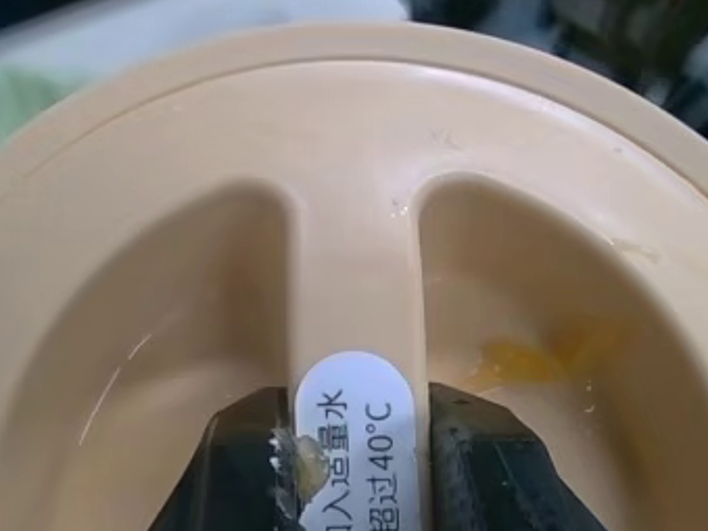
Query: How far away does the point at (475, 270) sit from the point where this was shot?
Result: 12.1 cm or so.
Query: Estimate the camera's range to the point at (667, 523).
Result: The camera is 10.5 cm from the point at (667, 523).
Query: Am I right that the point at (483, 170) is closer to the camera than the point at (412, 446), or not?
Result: no
